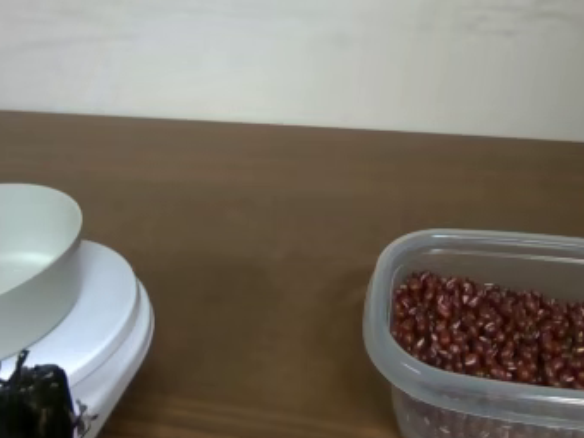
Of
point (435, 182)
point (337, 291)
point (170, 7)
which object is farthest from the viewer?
point (170, 7)

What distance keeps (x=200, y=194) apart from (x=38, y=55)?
0.303 metres

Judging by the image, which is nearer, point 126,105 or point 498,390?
point 498,390

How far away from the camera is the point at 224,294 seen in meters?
0.390

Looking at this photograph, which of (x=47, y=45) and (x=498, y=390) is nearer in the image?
(x=498, y=390)

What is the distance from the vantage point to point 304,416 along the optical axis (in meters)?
0.299

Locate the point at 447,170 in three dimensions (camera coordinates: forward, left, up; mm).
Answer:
(527, -151, 47)

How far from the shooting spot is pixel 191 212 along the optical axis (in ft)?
1.585

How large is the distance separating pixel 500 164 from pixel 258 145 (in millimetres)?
249

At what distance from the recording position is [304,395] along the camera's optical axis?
1.022ft

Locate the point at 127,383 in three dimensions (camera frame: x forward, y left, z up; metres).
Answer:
(0.312, 0.087, -0.088)

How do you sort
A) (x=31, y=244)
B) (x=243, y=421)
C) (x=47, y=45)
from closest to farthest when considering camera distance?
1. (x=243, y=421)
2. (x=31, y=244)
3. (x=47, y=45)

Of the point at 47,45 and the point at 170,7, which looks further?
the point at 47,45

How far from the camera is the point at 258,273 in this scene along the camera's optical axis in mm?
407

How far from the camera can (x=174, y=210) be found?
0.487 m

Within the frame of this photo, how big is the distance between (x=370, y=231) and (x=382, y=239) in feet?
0.048

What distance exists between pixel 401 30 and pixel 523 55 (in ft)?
0.419

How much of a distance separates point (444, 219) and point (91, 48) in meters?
0.437

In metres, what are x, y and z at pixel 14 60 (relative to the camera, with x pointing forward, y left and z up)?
(0.665, 0.317, 0.183)

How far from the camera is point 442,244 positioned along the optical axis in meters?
0.301

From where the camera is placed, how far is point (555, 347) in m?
0.263

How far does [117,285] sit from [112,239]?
124 mm

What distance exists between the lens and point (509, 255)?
0.982 feet
